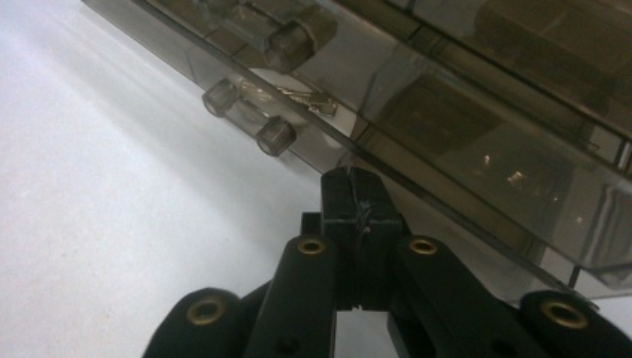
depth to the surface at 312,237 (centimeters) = 7.1
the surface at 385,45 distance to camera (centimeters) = 7.8
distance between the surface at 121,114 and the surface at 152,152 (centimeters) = 2.3
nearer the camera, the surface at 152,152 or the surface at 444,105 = surface at 444,105
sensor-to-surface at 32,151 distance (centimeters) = 12.2
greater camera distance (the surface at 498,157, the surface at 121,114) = surface at 121,114
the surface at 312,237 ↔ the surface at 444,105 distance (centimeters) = 4.2
